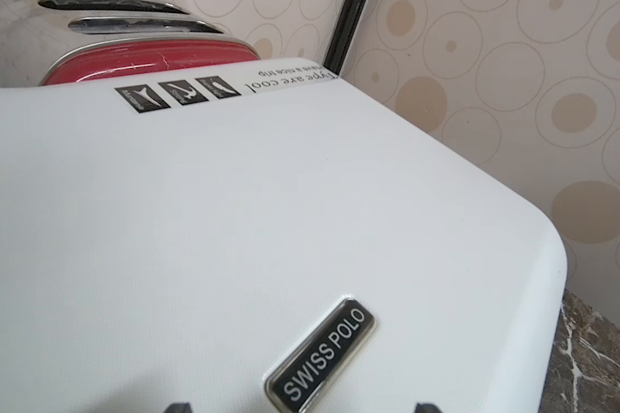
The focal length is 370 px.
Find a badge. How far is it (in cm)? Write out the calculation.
Pixel: (320, 358)
Endpoints: (303, 343), (335, 371)
Size in the image = sqrt((335 - 303)^2 + (371 - 343)^2) = 43 px
True size: about 1.4 cm
Depth = focal length * true size / size in the image = 370 * 1.4 / 43 = 12.0 cm
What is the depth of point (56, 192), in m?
0.152
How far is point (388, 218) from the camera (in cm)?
20.2
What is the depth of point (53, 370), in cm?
10.8
